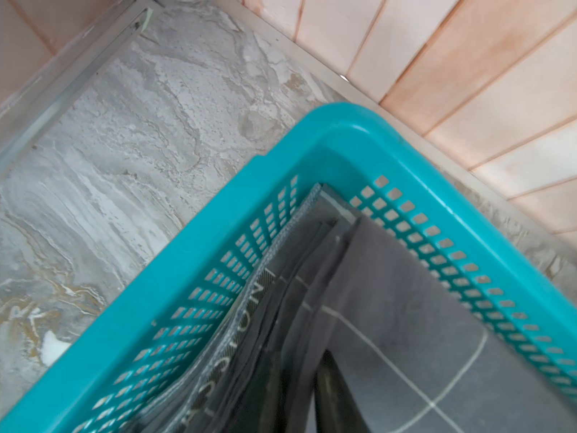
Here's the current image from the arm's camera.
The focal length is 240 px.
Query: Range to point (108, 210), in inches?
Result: 7.8
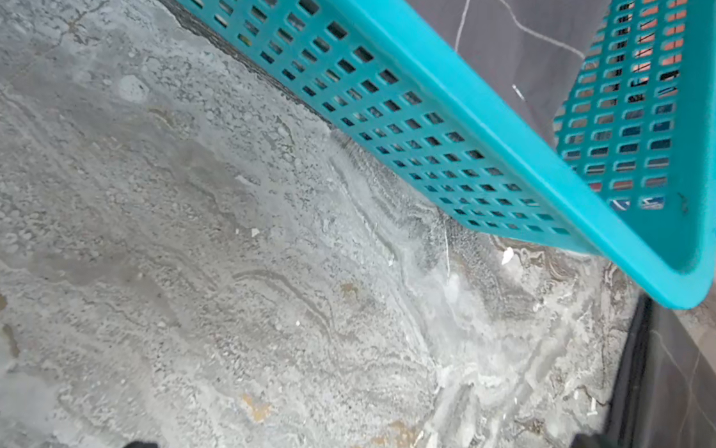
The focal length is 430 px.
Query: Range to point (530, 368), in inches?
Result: 10.1
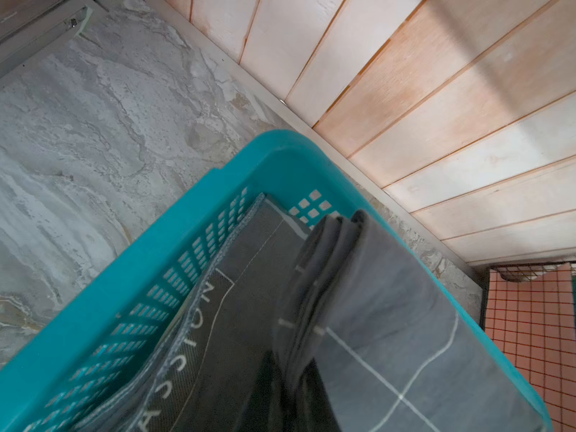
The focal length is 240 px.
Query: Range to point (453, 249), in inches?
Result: 16.0
